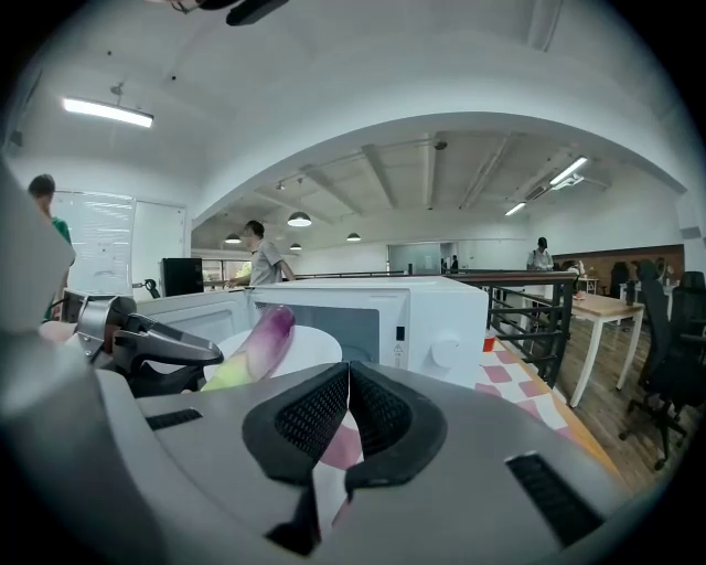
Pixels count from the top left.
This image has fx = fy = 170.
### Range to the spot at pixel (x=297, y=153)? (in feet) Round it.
4

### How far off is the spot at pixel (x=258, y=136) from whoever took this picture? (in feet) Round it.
5

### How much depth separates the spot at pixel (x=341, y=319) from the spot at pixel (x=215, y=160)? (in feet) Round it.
4

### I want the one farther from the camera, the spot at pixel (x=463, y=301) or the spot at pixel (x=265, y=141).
spot at pixel (x=265, y=141)

